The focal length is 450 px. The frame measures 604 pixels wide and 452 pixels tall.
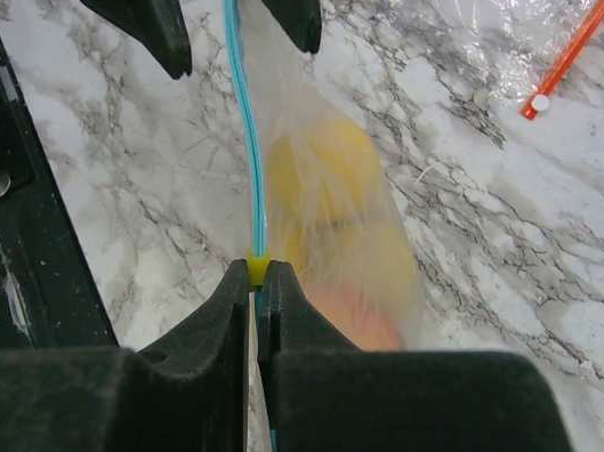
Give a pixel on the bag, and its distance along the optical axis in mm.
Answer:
[371, 153], 407 mm

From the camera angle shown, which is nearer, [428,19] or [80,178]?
[80,178]

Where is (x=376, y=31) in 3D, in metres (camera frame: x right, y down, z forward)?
(0.077, -0.202, 0.463)

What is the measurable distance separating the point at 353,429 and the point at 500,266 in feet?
1.238

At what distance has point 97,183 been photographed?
421 mm

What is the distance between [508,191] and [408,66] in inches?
6.14

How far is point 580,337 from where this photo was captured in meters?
0.351

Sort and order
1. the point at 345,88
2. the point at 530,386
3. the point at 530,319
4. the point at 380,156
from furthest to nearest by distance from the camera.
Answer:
the point at 345,88, the point at 380,156, the point at 530,319, the point at 530,386

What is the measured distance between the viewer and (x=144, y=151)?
430mm

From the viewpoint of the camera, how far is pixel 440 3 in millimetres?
471

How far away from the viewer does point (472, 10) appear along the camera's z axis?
465mm

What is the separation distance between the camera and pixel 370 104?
43.4 centimetres

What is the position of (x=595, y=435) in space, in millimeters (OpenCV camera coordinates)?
(207, 148, 329)

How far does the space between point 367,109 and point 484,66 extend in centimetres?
12.4

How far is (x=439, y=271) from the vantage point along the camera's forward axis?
375mm

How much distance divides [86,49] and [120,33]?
0.042 meters

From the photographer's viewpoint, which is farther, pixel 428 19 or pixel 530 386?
pixel 428 19

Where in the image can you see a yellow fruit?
[320, 170]

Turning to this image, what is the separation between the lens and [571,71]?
1.426 ft
